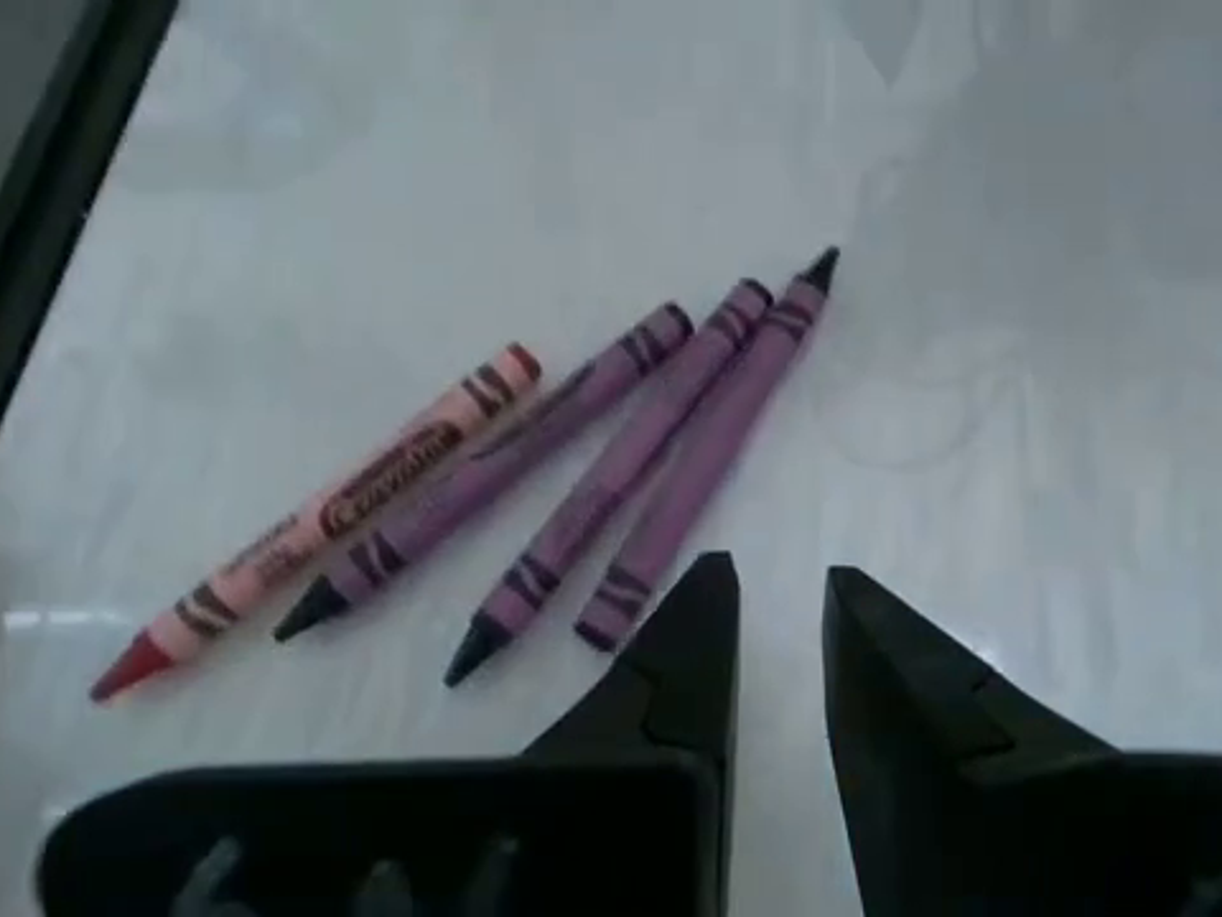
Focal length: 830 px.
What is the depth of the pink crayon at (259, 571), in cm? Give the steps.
Actual span ≈ 10.5 cm
Endpoints: (95, 700), (533, 358)
Span in pixels = √((533 − 95)² + (700 − 358)²) = 556 px
Depth = focal length × actual span / span in pixels = 830 × 10.5 / 556 = 15.7 cm
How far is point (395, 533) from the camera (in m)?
0.160
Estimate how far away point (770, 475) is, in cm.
18.4
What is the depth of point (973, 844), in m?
0.061
